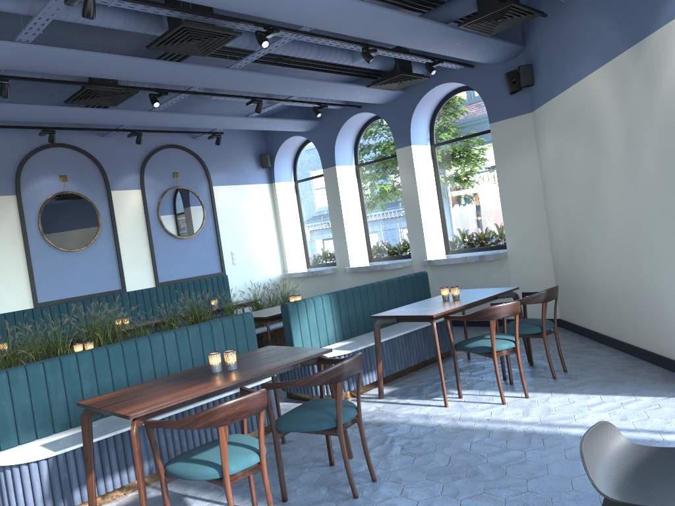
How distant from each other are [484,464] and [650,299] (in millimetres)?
2498

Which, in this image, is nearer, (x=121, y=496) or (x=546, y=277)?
(x=121, y=496)

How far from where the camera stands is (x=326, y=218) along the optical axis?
10690mm

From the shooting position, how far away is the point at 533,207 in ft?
24.1

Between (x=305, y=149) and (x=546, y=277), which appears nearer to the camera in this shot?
(x=546, y=277)

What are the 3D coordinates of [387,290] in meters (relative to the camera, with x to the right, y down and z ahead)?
(0.56, 0.41, 6.46)

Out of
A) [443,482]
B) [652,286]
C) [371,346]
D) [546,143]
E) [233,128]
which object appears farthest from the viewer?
[233,128]

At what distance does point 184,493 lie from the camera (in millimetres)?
3760

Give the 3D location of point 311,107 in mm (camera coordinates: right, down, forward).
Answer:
(-442, -2465, 9916)

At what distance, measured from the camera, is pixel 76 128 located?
7.92 meters

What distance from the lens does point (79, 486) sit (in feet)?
12.0

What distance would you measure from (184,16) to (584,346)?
16.3 feet

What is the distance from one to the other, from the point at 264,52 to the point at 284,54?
477 mm

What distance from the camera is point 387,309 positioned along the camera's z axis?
21.1 ft

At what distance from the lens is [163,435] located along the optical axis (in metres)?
4.05

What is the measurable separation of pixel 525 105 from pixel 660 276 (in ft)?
10.5

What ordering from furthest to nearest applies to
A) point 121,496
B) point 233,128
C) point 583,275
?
1. point 233,128
2. point 583,275
3. point 121,496

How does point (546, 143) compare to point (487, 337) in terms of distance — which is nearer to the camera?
point (487, 337)

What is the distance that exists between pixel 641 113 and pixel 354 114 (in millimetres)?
5115

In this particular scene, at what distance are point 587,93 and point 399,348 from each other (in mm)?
3087

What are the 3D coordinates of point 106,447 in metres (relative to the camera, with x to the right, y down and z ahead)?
(-1.49, 1.26, 3.78)

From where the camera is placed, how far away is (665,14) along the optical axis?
4239 millimetres

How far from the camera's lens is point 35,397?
3877 millimetres
